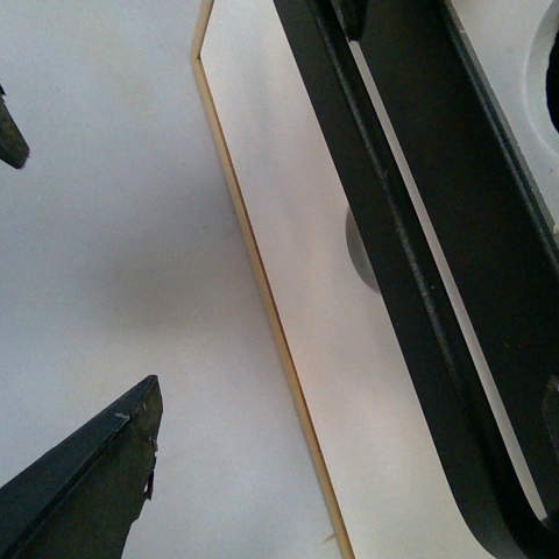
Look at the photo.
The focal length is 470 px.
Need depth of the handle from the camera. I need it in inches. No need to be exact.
4 inches
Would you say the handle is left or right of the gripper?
right
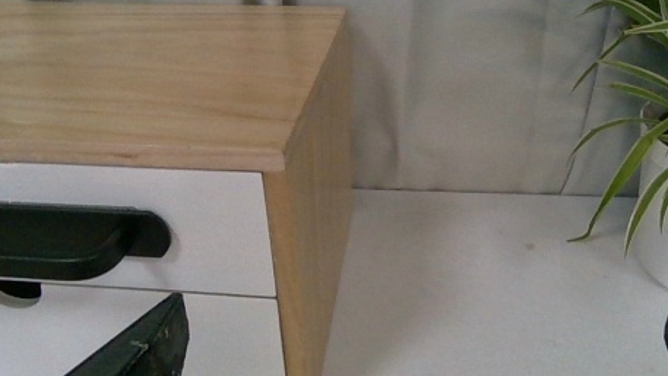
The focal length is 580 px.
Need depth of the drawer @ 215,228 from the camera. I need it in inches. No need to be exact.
12 inches
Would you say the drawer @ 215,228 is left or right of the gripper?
left
